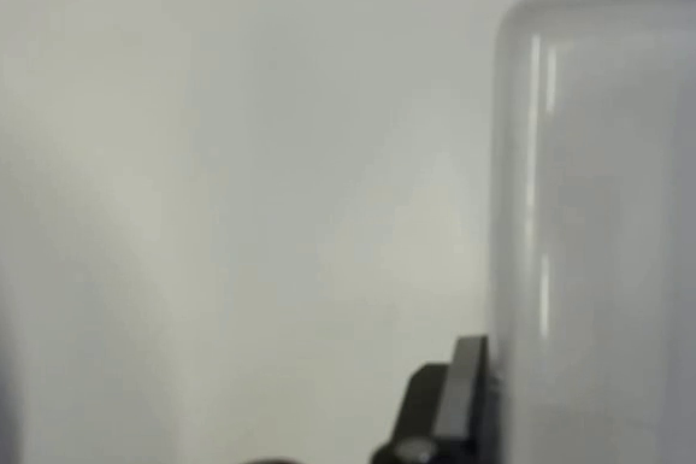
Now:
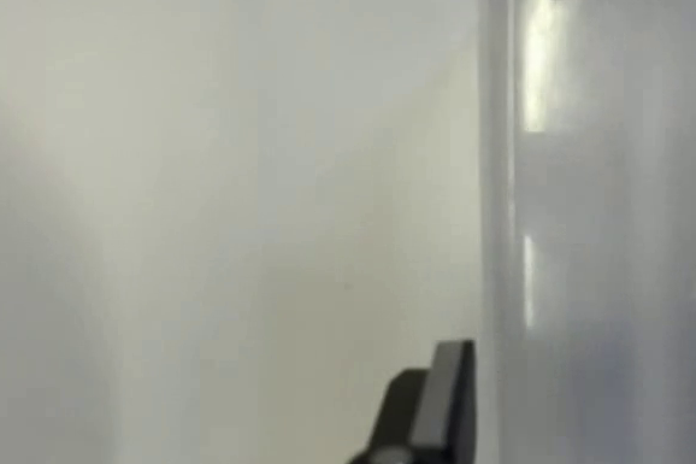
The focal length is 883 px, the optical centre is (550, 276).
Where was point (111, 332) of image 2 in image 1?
[169, 378]
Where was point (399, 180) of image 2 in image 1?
[435, 227]
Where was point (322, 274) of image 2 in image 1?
[366, 317]
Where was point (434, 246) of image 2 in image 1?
[470, 287]
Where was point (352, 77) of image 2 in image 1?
[388, 134]
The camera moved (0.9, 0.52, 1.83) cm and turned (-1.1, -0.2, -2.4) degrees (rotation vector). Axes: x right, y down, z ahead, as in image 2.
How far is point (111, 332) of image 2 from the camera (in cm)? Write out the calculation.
Match in image 1: (169, 378)
Lens distortion: small
Without the rotation = (169, 378) rotated by (1.1, 0.2, 2.4) degrees = (170, 345)
Parallax in x = 170 - 111 = 59 px
Pixels from centre = 170 - 550 = -380 px
Depth = (focal length · move right - pixels from centre · move ahead) / parallax = (883 · 0.9 - (-380) · 1.83) / 59 = (794.7 - (-695.4)) / 59 = 1490.1 / 59 = 25.3 cm
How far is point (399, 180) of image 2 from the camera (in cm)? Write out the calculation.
Match in image 1: (435, 227)
Lens distortion: small
Without the rotation = (435, 227) rotated by (1.1, 0.2, 2.4) degrees = (440, 205)
Parallax in x = 440 - 399 = 41 px
Pixels from centre = 440 - 550 = -110 px
Depth = (focal length · move right - pixels from centre · move ahead) / parallax = (883 · 0.9 - (-110) · 1.83) / 41 = (794.7 - (-201.3)) / 41 = 996 / 41 = 24.3 cm
